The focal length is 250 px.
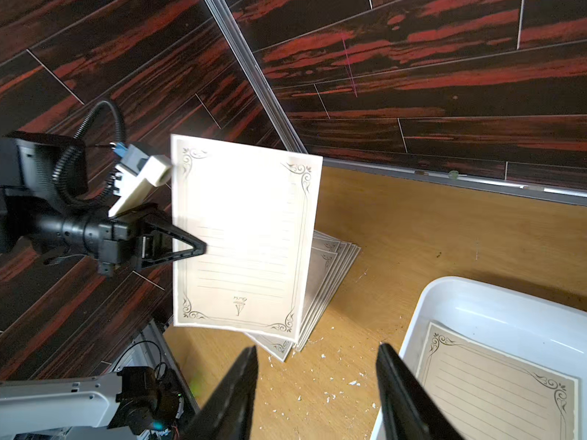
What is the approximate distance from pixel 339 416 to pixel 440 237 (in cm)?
37.4

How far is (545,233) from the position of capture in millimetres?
414

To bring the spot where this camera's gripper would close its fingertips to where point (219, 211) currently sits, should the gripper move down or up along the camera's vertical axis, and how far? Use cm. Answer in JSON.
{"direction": "up", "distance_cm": 6.1}

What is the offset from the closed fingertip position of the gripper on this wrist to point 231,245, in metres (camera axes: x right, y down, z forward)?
(-0.091, -0.017, 0.253)

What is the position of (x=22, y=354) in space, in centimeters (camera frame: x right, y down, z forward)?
(-63.7, 29.6, 63.4)

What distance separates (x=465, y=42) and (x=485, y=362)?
1.568 feet

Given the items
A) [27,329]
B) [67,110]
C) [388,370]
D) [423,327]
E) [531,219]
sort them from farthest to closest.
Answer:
1. [27,329]
2. [67,110]
3. [531,219]
4. [423,327]
5. [388,370]

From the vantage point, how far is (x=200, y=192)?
1.088 ft

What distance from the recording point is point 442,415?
60 millimetres

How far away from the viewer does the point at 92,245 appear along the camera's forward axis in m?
0.308

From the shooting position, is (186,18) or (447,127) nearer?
(447,127)

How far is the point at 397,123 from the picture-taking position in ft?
1.942

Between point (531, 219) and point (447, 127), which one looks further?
point (447, 127)

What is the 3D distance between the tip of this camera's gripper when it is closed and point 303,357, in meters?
0.456

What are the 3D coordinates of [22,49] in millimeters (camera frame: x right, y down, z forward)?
(-518, -306, 510)

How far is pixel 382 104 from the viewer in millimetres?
581

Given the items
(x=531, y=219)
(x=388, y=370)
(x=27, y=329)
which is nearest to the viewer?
(x=388, y=370)

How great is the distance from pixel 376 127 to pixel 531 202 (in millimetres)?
370

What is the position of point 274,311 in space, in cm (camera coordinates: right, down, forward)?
(-2.5, 12.4, 36.3)

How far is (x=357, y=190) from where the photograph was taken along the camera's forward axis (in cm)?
71.7

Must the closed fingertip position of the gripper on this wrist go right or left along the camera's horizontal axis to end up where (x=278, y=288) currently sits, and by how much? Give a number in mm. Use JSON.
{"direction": "left", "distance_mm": 28}

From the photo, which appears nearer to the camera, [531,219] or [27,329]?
[531,219]

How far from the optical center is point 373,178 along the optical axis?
0.717 metres

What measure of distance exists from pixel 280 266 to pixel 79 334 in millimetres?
684

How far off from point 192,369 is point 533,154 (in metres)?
0.859

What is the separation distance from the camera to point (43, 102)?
1.782 ft

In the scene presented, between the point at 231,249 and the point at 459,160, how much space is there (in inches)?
21.57
